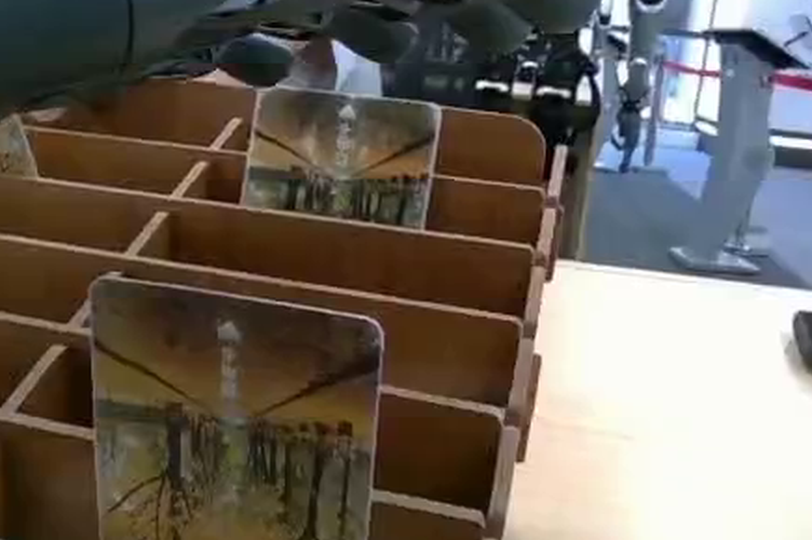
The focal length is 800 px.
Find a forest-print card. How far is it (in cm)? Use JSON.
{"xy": [233, 377], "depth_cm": 13.6}
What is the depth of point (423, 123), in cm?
21.2
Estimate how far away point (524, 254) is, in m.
0.192
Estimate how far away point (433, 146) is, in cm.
21.2
